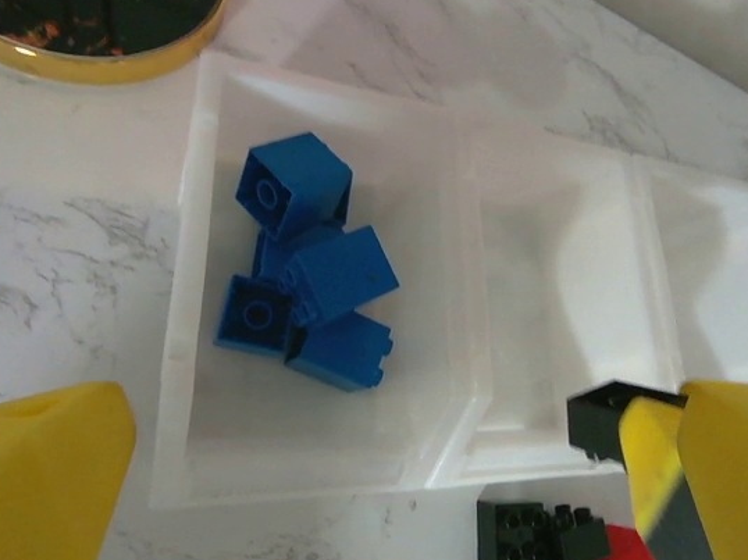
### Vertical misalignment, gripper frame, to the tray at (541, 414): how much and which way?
0.183 m down

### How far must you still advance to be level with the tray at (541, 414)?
0.173 m

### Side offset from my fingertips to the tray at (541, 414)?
0.083 m right

